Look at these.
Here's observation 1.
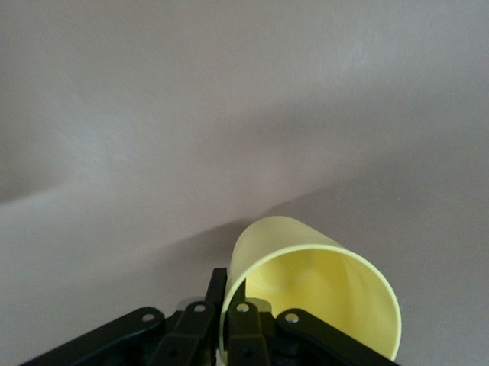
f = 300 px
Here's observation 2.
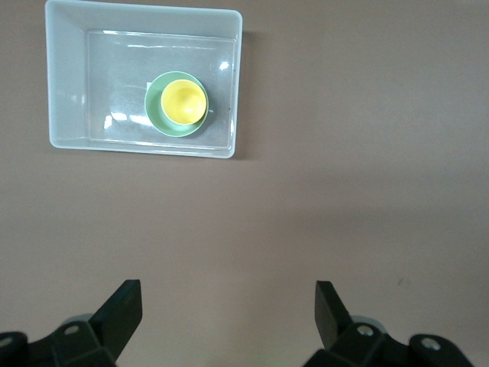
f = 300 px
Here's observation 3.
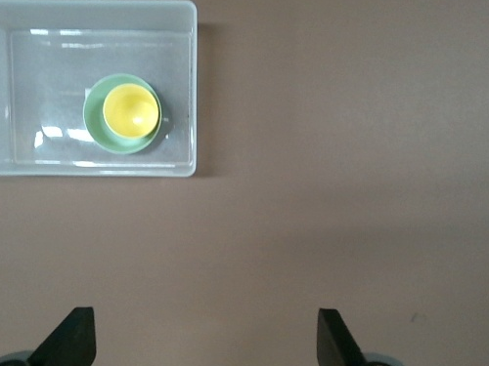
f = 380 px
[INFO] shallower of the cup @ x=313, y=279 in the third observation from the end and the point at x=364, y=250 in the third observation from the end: cup @ x=313, y=279 in the third observation from the end
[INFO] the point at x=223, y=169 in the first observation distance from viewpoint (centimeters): 21.4
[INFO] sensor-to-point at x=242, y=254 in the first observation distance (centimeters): 15.5
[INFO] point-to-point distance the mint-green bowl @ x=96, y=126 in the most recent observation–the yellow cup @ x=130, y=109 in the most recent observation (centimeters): 6.1
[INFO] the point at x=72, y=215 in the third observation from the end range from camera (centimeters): 21.1
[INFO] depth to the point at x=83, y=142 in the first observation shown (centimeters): 20.4
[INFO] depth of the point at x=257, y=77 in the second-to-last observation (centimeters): 58.6
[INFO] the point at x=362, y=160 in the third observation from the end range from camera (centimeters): 22.1
